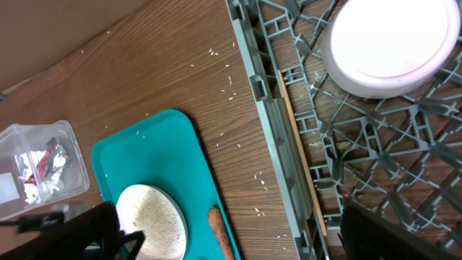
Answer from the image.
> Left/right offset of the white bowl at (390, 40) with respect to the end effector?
0.143 m right
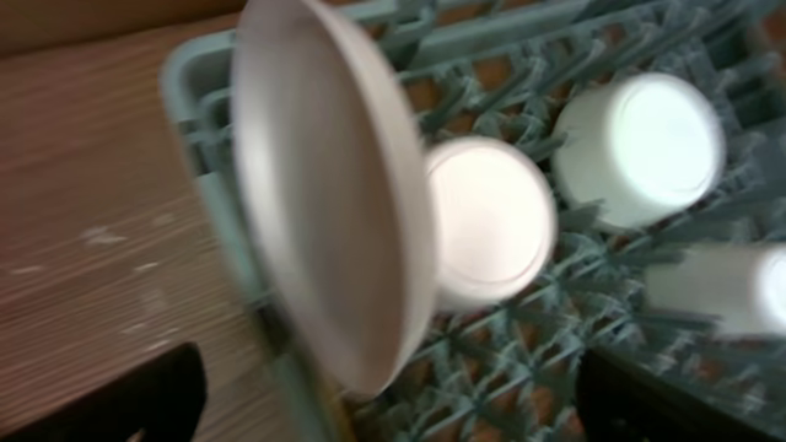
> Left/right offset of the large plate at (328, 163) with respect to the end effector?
0.029 m left
